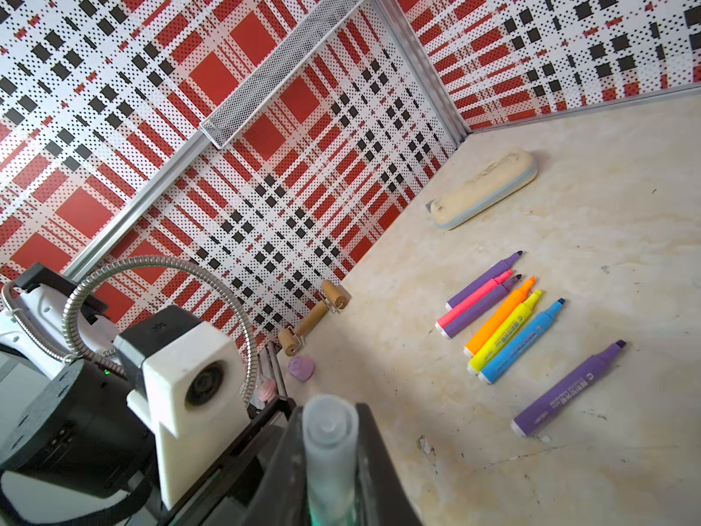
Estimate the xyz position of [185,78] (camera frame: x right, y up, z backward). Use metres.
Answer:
(-0.333, 0.344, -0.564)

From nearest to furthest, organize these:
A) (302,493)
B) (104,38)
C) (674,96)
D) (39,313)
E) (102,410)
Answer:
(302,493)
(102,410)
(39,313)
(674,96)
(104,38)

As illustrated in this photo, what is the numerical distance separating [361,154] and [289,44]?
273mm

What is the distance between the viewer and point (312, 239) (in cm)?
74.8

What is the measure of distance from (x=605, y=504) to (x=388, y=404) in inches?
8.78

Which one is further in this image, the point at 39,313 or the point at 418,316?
the point at 418,316

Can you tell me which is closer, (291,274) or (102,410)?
(102,410)

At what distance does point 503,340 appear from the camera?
13.99 inches

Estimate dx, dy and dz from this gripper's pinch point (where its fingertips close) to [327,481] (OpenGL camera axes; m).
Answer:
(0.000, 0.001, 0.025)

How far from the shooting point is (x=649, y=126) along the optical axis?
16.78 inches

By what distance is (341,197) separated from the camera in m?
0.753

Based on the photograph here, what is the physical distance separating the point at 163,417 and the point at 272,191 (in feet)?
2.022

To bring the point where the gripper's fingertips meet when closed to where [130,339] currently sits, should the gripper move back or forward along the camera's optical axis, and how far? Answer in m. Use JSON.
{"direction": "forward", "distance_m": 0.026}

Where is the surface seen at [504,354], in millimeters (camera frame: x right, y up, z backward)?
(170, -95, -340)

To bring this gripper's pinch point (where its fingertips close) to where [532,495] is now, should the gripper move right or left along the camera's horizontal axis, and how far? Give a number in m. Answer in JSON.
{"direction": "right", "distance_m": 0.159}

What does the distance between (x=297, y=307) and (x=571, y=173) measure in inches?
24.01

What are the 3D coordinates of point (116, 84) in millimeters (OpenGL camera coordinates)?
(-444, 315, -524)

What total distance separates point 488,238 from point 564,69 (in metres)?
0.345

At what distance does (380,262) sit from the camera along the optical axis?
2.157 feet

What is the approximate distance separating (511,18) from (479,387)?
0.601 meters

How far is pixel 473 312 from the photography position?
40.6 centimetres

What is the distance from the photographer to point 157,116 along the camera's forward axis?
0.559 metres

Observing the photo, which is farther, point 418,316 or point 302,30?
point 302,30

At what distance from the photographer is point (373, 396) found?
43.3 centimetres

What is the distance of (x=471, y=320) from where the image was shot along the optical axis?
40.6cm

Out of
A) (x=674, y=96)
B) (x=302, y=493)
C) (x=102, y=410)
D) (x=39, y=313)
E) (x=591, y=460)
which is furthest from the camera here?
(x=674, y=96)

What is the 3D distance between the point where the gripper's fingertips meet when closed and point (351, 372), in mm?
416
